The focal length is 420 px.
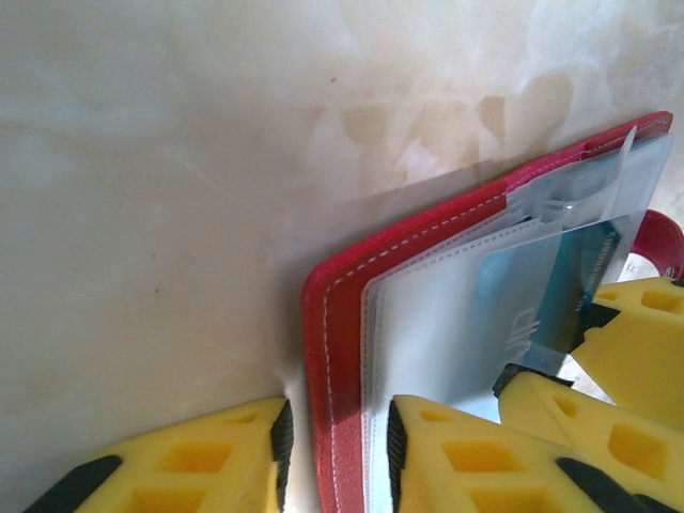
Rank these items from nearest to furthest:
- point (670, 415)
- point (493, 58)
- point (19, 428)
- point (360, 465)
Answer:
point (19, 428)
point (493, 58)
point (360, 465)
point (670, 415)

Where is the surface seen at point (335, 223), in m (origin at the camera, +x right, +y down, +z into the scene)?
(0.000, -0.007, 0.078)

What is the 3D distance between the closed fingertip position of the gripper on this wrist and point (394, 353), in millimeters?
18

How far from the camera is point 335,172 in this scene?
0.073 m

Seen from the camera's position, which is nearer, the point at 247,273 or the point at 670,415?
the point at 247,273

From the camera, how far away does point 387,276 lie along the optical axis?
82 millimetres

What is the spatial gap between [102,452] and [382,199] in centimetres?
6.5

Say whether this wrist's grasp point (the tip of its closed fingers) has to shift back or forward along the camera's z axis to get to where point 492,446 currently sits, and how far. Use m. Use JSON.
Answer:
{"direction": "back", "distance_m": 0.024}

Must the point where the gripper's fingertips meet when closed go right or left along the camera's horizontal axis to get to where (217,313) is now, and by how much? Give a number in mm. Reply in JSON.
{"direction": "left", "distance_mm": 20}

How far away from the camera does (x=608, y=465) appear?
0.082 meters

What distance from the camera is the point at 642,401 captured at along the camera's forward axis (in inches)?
5.20

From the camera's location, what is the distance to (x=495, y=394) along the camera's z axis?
0.395ft

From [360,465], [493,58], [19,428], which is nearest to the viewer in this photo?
[19,428]

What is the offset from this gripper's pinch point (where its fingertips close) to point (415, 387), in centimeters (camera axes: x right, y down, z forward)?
(1.9, -0.2, 1.1)

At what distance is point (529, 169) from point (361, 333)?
0.061 metres

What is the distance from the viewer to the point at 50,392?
2.31 inches

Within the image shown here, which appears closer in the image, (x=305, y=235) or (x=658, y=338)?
(x=305, y=235)

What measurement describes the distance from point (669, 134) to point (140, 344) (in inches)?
7.44

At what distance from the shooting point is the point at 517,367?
114mm

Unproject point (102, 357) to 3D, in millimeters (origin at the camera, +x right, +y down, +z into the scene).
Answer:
(-34, 14, 61)

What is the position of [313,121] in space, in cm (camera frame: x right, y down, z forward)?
(-0.3, -2.2, 6.6)

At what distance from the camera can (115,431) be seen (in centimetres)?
6.8

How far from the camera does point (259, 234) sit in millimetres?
69

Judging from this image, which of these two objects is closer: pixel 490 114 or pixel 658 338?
pixel 490 114

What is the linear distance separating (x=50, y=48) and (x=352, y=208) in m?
0.050
